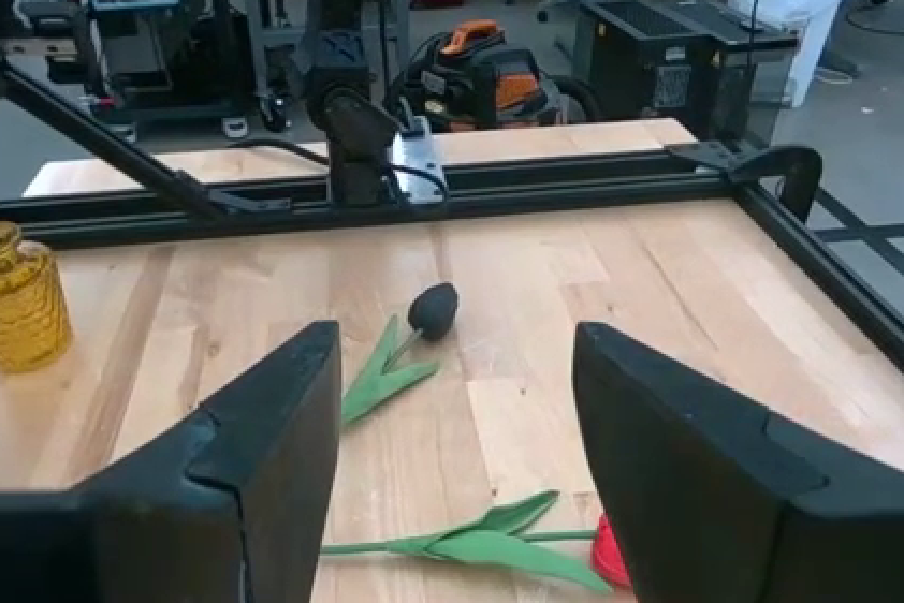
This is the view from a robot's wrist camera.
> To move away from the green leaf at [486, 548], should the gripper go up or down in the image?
up
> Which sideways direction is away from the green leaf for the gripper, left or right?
left
